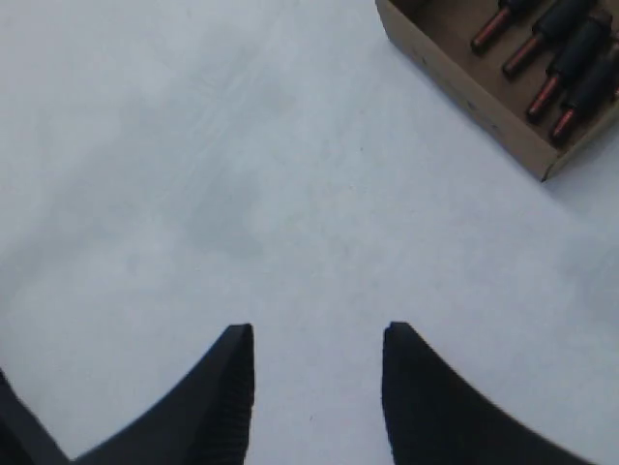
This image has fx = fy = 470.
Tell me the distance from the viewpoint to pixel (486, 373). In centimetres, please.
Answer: Approx. 30.6 centimetres
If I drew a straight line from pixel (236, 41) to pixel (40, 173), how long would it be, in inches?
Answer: Approx. 9.1 inches
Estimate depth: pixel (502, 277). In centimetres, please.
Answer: Approx. 31.0 centimetres
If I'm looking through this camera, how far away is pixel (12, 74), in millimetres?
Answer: Approx. 495 millimetres
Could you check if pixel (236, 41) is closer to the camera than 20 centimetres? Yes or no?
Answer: No
